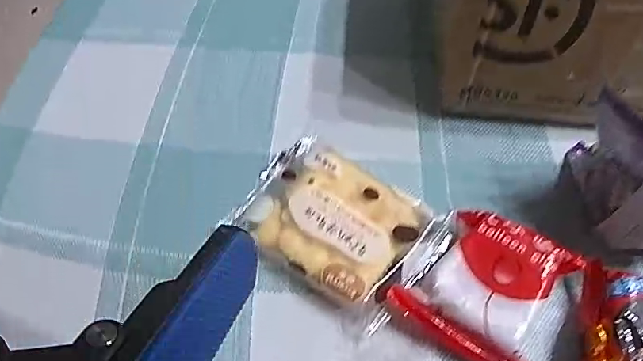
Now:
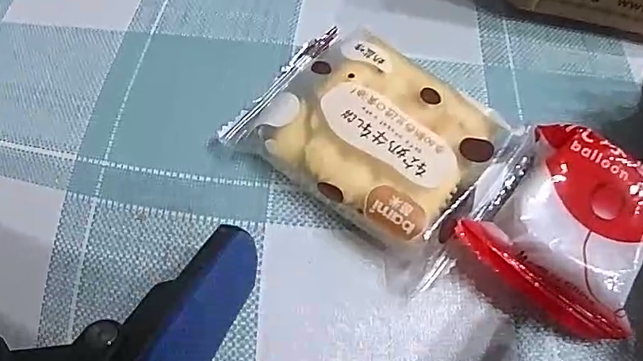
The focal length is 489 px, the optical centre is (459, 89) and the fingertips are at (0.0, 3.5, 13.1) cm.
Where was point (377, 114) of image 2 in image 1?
[330, 209]
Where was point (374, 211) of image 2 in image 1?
[328, 282]
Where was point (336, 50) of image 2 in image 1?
[300, 160]
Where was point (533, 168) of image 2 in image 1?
[453, 245]
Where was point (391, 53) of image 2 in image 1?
[342, 161]
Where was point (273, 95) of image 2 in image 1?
[255, 196]
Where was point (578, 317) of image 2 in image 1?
[485, 358]
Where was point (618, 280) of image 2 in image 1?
[514, 330]
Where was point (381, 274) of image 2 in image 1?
[338, 325]
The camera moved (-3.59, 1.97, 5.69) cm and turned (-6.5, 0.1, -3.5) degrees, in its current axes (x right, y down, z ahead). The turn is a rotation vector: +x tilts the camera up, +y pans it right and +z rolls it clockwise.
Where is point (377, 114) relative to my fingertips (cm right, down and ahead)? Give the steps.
Match in image 1: (330, 209)
Lens distortion: too large to triangulate
Depth ≈ 17.4 cm
Right of the camera = (x − centre x) × depth ÷ focal length = (377 − 459) × 17.4 ÷ 489 = -2.9 cm
Down from the camera = (y − centre y) × depth ÷ focal length = (114 − 89) × 17.4 ÷ 489 = 0.9 cm
Offset = (right, down, depth) − fingertips = (-2.9, 0.9, 17.4) − (0.0, 3.5, 13.1) = (-2.9, -2.6, 4.3) cm
Between the fingers? no
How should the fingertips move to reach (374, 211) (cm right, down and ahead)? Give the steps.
Match in image 1: (328, 282)
Lens distortion: too large to triangulate
Depth ≈ 15.1 cm
Right of the camera ≈ -2.7 cm
Down from the camera ≈ 3.9 cm
Offset = (right, down, depth) − fingertips = (-2.7, 3.9, 15.1) − (0.0, 3.5, 13.1) = (-2.7, 0.4, 2.0) cm
Between the fingers? no
